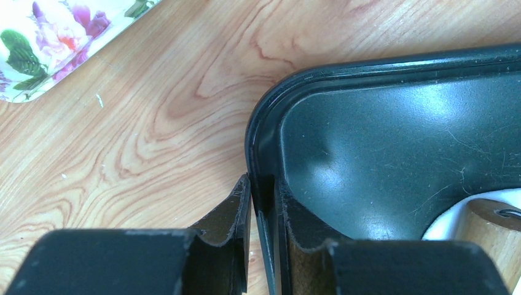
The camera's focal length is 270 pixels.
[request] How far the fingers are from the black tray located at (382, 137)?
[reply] 0.069 metres
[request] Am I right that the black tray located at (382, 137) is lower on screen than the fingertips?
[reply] no
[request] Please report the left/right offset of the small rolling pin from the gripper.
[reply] 0.111 metres right
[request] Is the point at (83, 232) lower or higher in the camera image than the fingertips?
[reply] lower
